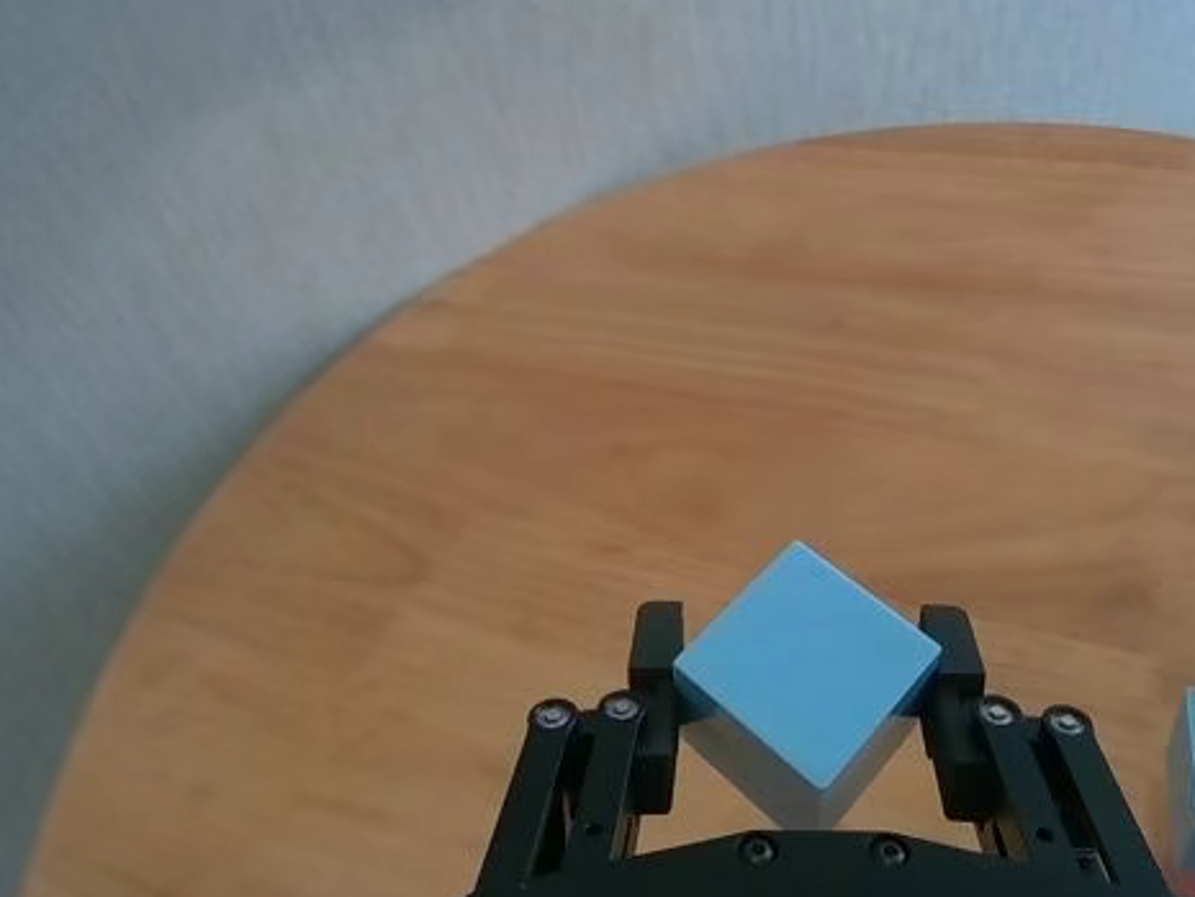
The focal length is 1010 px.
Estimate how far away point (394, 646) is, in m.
0.339
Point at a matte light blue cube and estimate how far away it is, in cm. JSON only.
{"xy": [805, 677], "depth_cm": 15.7}
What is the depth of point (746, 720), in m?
0.152
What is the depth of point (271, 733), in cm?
32.0
